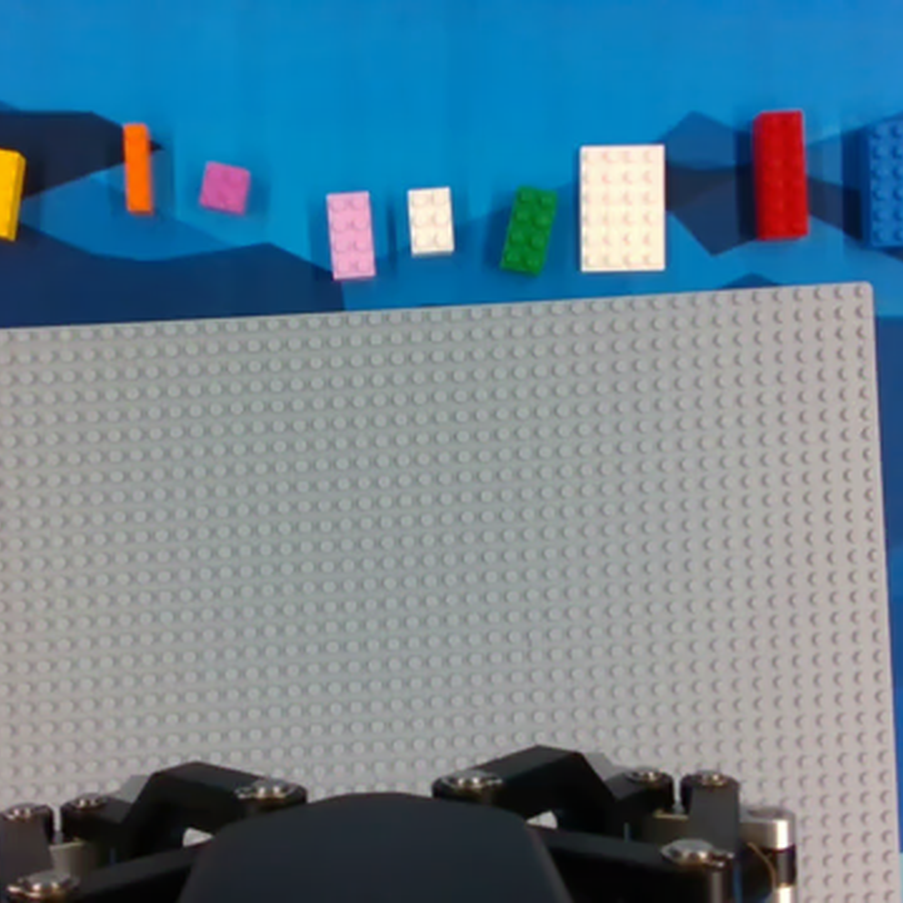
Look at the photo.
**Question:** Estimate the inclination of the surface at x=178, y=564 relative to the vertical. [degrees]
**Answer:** about 89 degrees

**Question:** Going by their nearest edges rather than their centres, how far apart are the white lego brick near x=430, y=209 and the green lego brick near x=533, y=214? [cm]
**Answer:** about 1.9 centimetres

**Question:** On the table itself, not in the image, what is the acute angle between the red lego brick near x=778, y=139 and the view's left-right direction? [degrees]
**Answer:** about 88 degrees

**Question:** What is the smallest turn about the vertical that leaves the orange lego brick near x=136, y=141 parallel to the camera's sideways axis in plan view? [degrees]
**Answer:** about 84 degrees

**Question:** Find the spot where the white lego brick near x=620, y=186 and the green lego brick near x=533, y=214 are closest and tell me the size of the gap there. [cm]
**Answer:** about 1.2 centimetres

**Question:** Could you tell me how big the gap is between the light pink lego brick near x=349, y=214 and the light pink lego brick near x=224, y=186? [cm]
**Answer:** about 3.1 centimetres

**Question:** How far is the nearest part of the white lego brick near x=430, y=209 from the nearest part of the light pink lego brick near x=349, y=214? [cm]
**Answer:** about 1.4 centimetres

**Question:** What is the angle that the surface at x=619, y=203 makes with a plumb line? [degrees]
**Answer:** about 89 degrees

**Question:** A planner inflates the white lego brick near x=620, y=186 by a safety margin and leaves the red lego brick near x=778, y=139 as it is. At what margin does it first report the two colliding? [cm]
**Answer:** about 3.4 centimetres

